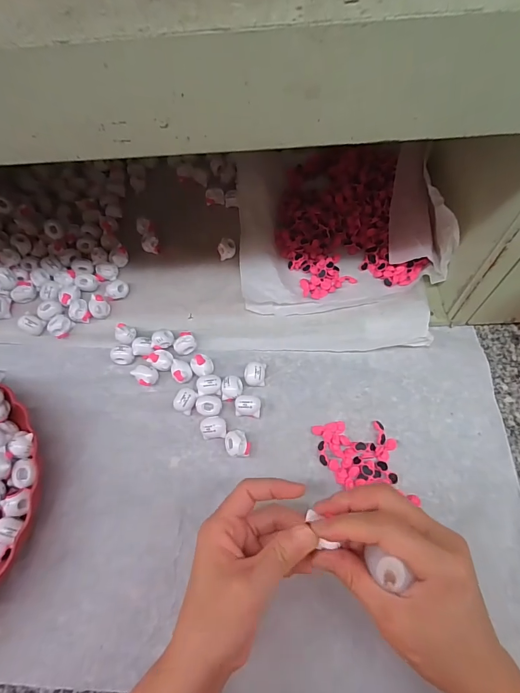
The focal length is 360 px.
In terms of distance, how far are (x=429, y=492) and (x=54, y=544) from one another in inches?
13.49

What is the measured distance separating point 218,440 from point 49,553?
176 mm

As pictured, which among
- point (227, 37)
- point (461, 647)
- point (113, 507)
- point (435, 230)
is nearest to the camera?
point (227, 37)

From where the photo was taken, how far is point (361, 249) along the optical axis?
0.446 metres

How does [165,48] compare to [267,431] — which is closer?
[165,48]

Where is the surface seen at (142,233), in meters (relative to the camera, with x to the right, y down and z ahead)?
(-0.150, -0.144, 0.465)

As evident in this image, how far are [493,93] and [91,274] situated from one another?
1.342 feet

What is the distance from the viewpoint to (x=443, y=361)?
1.286 ft

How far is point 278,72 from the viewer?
18.3 centimetres

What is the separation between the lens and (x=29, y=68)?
0.178m

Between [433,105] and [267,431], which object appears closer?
[433,105]

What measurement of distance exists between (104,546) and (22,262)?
0.338 meters

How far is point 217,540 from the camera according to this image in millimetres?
242

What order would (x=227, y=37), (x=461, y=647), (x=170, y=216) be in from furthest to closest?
(x=170, y=216), (x=461, y=647), (x=227, y=37)

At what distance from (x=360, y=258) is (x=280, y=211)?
119 millimetres

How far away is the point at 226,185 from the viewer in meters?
0.503

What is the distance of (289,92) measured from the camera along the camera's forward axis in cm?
19.1

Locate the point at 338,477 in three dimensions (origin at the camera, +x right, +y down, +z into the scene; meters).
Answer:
(0.073, 0.123, 0.342)

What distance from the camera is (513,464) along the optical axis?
0.341 meters

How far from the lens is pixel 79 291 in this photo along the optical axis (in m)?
0.426

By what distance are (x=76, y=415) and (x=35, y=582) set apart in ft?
0.483

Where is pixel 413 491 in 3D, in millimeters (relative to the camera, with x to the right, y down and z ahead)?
(142, 134, 336)

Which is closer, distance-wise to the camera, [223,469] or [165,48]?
[165,48]
